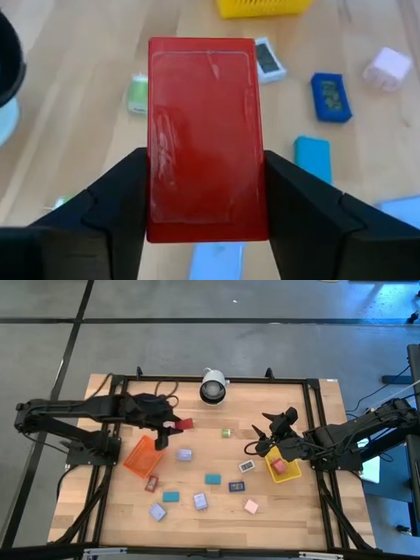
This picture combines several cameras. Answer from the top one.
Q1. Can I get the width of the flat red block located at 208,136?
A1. 3.3 cm

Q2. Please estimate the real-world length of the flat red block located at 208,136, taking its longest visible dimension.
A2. 5.9 cm

